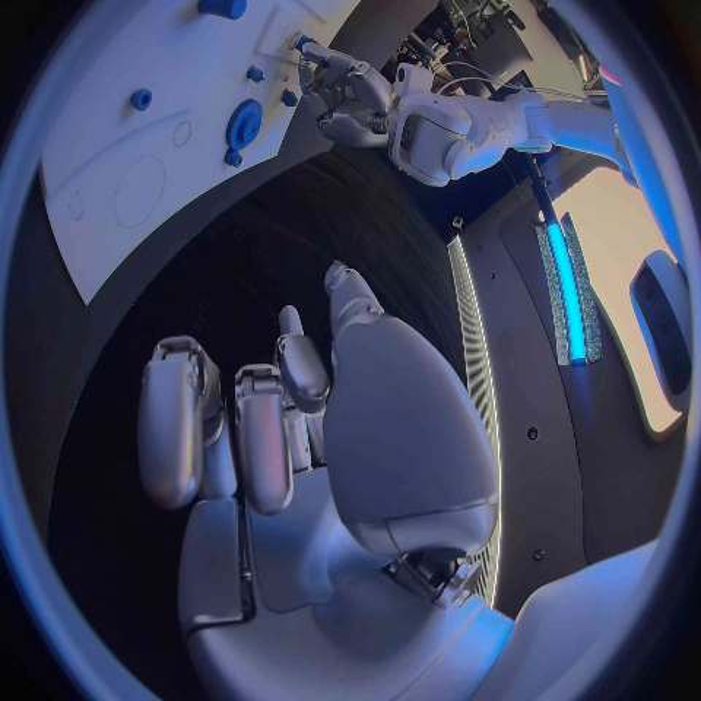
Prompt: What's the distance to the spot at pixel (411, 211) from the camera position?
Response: 1924 millimetres, roughly.

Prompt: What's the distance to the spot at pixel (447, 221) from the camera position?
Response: 2256 millimetres, roughly.

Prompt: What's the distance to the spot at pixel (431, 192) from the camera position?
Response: 2059 millimetres, roughly.

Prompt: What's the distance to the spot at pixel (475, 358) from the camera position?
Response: 1439 millimetres, roughly.

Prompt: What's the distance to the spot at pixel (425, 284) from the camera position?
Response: 1438 millimetres, roughly.

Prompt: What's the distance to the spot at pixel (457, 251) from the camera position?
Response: 2181 millimetres, roughly.

